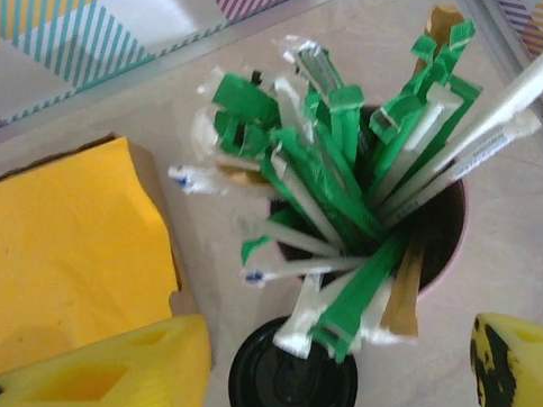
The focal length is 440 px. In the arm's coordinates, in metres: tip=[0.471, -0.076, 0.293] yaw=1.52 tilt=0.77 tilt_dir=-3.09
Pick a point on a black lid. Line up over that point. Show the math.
Black lid: at (286, 395)
Spot straight below the gripper: (355, 328)
Error right in the picture ~ -0.064 m
Error up in the picture ~ -0.053 m
Picture right, in the arm's axes = (cos(yaw), sin(yaw)) = (cos(1.52), sin(1.52)) = (0.051, 0.999)
Picture up, in the arm's axes = (-sin(yaw), cos(yaw)) = (-0.999, 0.051)
Move = error right * picture right + error up * picture up = -0.064 * (0.051, 0.999) + (-0.053) * (-0.999, 0.051) = (0.050, -0.067) m
Target = tip + move = (0.471, -0.076) + (0.050, -0.067) = (0.521, -0.143) m
Distance to move = sqrt(0.050**2 + (-0.067)**2) = 0.084 m
Lined up before moving (within 0.02 m)? 0.084 >= 0.02, so no
